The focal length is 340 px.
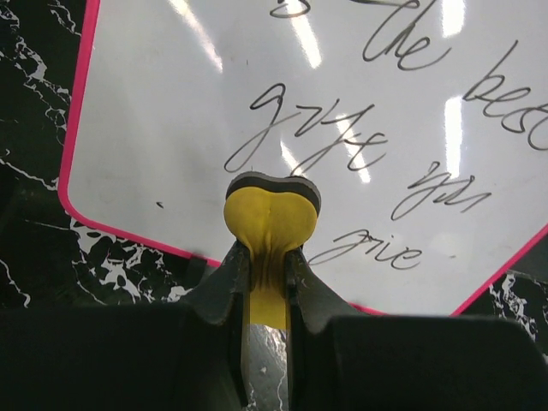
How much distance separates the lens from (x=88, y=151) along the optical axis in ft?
0.699

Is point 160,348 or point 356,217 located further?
point 356,217

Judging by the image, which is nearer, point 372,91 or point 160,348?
point 160,348

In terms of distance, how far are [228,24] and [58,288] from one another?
0.228m

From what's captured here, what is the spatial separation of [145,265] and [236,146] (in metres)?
0.132

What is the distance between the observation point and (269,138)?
0.215 m

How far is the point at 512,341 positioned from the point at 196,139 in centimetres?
20.2

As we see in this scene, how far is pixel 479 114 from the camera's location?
0.217 meters

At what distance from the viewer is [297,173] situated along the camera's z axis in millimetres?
228

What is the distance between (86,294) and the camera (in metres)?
0.260

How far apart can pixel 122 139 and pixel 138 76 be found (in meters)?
0.041

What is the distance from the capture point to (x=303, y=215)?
123 millimetres

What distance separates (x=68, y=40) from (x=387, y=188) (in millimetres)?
277

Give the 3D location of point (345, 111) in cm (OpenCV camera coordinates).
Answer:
(4.4, -6.1, 21.0)

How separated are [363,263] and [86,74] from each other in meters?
0.234

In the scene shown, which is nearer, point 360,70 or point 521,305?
point 360,70

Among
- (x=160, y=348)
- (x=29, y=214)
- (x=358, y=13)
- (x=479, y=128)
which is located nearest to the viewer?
(x=160, y=348)

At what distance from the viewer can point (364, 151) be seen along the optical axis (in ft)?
0.733

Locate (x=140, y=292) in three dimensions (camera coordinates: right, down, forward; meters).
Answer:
(-0.110, 0.069, 0.272)

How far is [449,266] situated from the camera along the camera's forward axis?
280 mm

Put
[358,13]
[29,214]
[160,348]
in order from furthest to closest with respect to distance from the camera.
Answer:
1. [29,214]
2. [358,13]
3. [160,348]

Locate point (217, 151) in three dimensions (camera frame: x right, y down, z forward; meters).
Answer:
(-0.037, -0.037, 0.218)

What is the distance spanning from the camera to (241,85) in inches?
7.82
